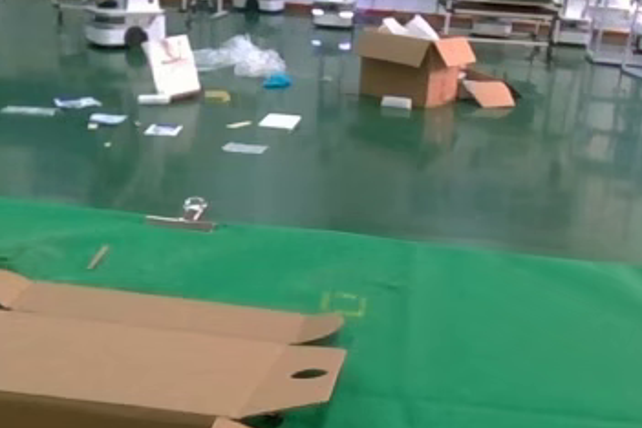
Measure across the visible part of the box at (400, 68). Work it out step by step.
True size: about 57.5 cm
Edges: (362, 65), (457, 74)
Size in pixels = sqrt((457 - 362)^2 + (74 - 65)^2) = 95 px
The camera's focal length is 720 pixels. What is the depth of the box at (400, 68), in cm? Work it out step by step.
Distance = focal length * true size / size in pixels = 720 * 57.5 / 95 = 435.8 cm
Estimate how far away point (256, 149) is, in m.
3.502
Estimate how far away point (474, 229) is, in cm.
282.6
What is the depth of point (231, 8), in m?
6.299
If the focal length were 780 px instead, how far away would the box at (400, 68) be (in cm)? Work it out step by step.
Distance = focal length * true size / size in pixels = 780 * 57.5 / 95 = 472.1 cm
